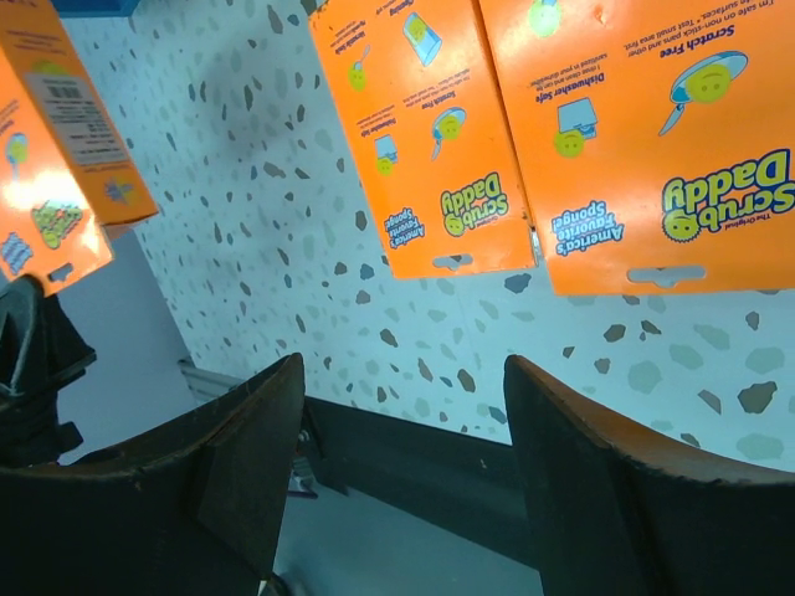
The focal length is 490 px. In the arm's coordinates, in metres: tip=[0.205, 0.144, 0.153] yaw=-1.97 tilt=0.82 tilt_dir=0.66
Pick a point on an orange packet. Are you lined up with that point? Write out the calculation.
Orange packet: pixel (406, 62)
Where the gripper would land if lowered straight down: (563, 263)
Gap right in the picture ≈ -0.089 m
Gap up in the picture ≈ 0.077 m
Picture right, in the arm's axes = (cos(yaw), sin(yaw)) = (cos(-1.97), sin(-1.97)) = (-0.389, -0.921)
Picture up, in the arm's axes = (-sin(yaw), cos(yaw)) = (0.921, -0.389)
Move = gap right × picture right + gap up × picture up = -0.089 × (-0.389, -0.921) + 0.077 × (0.921, -0.389) = (0.106, 0.052) m
Target = tip + move = (0.205, 0.144) + (0.106, 0.052) = (0.311, 0.196) m
Length of the move = √(0.106² + 0.052²) = 0.118 m
Lined up (within 0.02 m)? 0.118 ≥ 0.02, so no
